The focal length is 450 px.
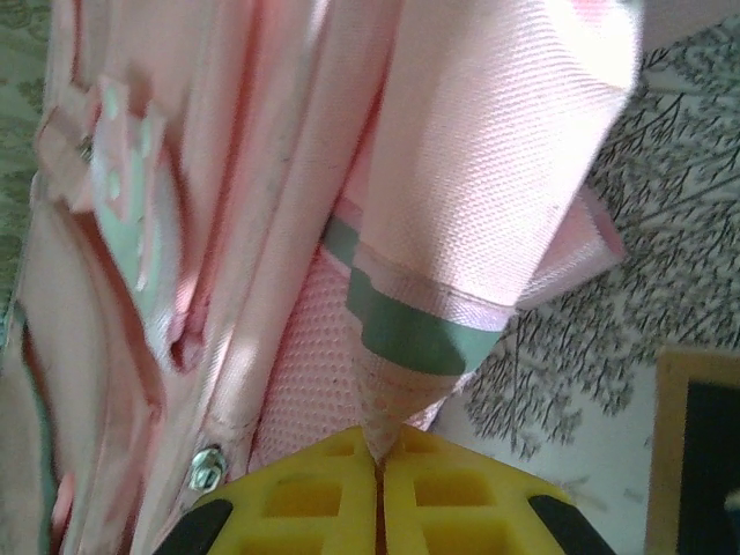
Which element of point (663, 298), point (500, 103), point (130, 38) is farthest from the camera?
point (130, 38)

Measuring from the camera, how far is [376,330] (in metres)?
0.07

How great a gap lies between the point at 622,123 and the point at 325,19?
0.07 meters

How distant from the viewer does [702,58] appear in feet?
0.32

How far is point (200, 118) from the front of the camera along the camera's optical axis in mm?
126

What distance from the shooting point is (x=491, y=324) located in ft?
0.24

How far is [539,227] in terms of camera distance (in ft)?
0.23

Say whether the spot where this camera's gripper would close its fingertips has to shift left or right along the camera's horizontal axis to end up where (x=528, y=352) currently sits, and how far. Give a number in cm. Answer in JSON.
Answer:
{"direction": "right", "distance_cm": 4.0}

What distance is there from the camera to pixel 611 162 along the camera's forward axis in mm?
110

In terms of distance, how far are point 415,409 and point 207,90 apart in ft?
0.34

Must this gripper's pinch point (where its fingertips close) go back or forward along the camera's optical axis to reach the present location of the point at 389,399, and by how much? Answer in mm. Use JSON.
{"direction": "back", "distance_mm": 19}

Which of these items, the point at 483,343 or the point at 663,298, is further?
the point at 663,298

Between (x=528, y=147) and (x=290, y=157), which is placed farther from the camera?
(x=290, y=157)

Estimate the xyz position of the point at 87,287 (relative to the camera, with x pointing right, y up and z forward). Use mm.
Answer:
(-131, -5, 205)

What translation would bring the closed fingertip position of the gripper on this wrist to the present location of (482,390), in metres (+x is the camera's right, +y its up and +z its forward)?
(0.030, 0.003, 0.036)

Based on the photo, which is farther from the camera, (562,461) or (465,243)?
(562,461)

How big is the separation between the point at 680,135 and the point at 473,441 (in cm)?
9.3

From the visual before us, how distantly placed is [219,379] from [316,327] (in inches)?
1.35

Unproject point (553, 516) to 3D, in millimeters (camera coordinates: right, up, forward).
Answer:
(24, -31, 59)

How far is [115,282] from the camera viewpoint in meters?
0.20

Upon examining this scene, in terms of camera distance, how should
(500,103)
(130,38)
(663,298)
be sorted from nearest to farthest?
1. (500,103)
2. (663,298)
3. (130,38)

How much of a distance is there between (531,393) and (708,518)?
1.75 inches

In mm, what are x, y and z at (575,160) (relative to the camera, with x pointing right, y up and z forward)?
(31, 18, 68)

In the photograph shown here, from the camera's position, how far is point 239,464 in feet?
0.44

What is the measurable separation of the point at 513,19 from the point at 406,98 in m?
0.02

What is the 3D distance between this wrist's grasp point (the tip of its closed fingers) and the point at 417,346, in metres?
0.03

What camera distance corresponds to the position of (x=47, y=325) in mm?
248
